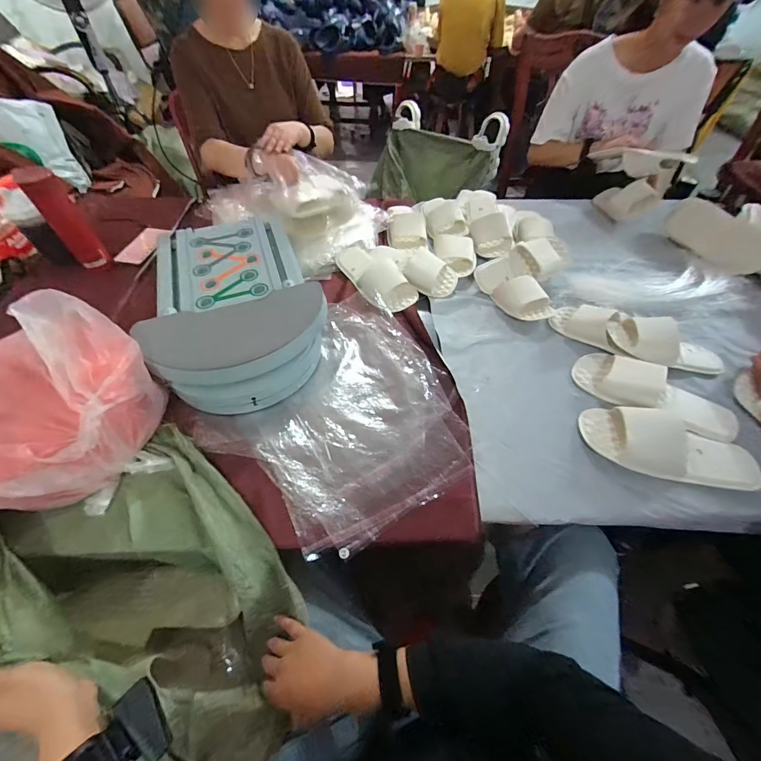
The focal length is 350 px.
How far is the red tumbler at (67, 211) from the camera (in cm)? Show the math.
Opposite edges: (27, 166), (104, 266)
True size across the line of sight ≈ 28.6 cm
Apparent size = √((104 - 27)² + (266 - 166)²) = 126 px
Distance from the camera = focal length × true size / apparent size = 350 × 28.6 / 126 = 79.4 cm
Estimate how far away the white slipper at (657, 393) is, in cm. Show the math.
Opposite edges: (572, 366), (739, 424)
True size across the line of sight ≈ 33.2 cm
Apparent size = √((739 - 572)² + (424 - 366)²) = 177 px
Distance from the camera = focal length × true size / apparent size = 350 × 33.2 / 177 = 65.6 cm
